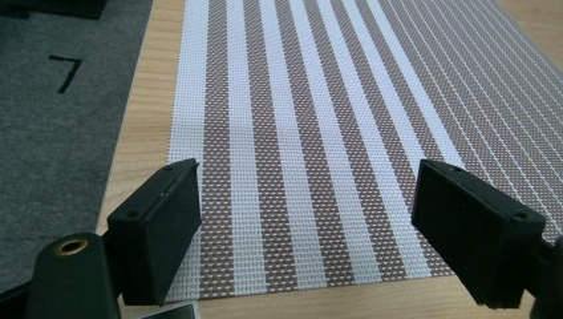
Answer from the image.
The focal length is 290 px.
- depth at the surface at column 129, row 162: 11.6 cm
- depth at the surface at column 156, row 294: 6.6 cm
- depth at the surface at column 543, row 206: 15.0 cm
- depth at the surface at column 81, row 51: 103.5 cm
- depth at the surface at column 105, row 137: 86.5 cm
